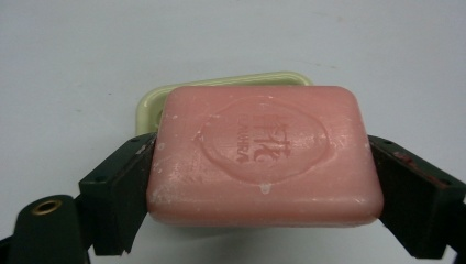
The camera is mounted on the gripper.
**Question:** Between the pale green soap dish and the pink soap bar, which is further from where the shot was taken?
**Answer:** The pale green soap dish.

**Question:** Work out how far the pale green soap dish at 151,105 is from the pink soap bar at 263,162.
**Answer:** 4.1 inches.

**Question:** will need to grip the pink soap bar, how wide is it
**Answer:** 2.0 inches.

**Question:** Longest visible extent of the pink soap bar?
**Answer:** 2.9 inches.

